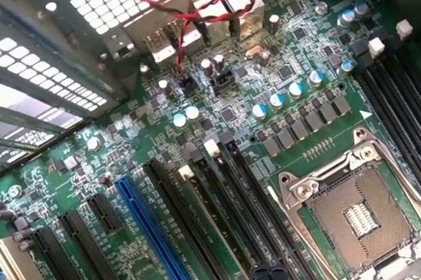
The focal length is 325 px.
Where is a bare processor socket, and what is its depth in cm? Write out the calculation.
Pixel: (362, 218)
Edge pixels: (326, 163), (401, 274)
Apparent span = √((401 - 326)² + (274 - 163)²) = 134 px
Real span ≈ 8.4 cm
Depth = focal length · real span / apparent span = 325 · 8.4 / 134 = 20.4 cm
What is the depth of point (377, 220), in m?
0.205
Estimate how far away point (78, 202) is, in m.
0.206
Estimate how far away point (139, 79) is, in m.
0.207
